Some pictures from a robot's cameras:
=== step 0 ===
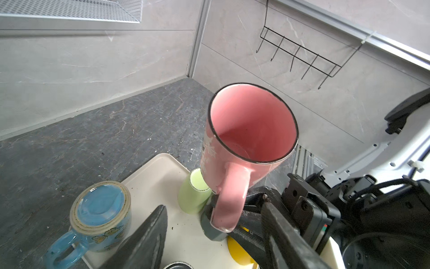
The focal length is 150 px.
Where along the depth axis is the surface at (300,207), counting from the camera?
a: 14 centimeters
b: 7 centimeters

a

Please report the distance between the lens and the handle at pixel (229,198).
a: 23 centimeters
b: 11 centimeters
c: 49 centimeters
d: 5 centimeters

b

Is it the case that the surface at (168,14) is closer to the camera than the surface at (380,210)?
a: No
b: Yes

a

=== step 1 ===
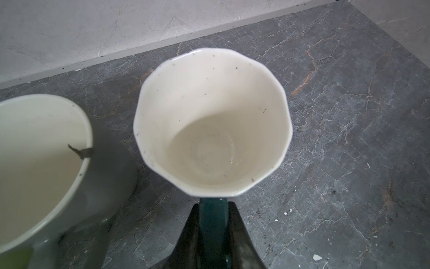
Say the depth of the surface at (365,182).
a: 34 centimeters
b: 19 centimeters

b

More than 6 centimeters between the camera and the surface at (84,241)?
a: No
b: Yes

b

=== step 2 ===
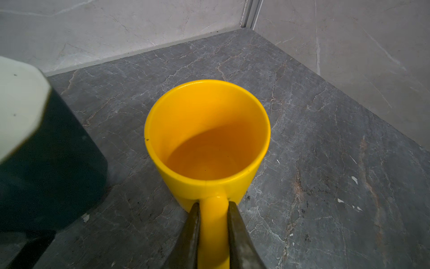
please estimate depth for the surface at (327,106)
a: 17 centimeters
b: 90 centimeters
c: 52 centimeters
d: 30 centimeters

d

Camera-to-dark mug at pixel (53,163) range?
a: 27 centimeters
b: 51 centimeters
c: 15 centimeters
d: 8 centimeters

d

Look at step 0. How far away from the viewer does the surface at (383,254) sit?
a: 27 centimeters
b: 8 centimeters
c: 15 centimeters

c

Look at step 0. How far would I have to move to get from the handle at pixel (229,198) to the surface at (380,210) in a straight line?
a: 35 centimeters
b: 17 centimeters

b

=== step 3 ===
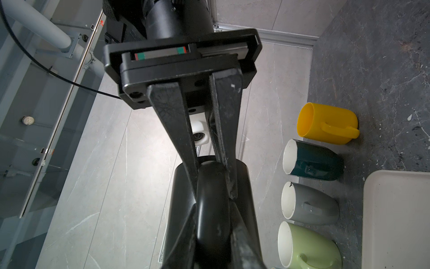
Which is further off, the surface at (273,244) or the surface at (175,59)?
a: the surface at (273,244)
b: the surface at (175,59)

a

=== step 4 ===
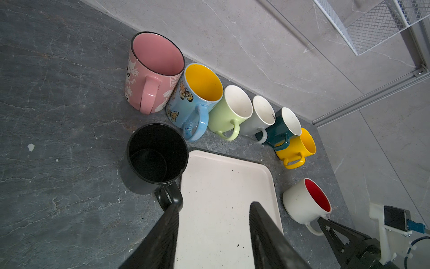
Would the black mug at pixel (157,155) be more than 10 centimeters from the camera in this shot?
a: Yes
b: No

a

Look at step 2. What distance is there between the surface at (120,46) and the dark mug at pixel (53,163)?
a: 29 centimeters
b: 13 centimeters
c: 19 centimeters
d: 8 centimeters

a

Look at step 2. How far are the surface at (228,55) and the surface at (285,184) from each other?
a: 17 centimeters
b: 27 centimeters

b

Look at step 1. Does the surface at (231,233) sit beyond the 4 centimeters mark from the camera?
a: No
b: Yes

b

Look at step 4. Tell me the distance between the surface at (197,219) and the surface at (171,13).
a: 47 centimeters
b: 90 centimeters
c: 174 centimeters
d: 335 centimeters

a

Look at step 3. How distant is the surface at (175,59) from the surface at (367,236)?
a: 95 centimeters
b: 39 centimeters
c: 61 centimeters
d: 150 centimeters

b

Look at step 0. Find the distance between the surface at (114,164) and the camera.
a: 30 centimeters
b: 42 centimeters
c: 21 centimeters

b

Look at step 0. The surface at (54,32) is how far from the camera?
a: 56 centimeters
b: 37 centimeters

b

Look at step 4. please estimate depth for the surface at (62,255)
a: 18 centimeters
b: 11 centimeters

a

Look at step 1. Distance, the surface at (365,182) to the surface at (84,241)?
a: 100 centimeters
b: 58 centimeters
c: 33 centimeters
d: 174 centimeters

c

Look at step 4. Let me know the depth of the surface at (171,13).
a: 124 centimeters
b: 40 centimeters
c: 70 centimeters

b

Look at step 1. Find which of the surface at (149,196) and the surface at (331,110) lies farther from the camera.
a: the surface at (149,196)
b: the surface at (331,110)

b

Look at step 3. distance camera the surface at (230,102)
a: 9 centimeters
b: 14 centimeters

a

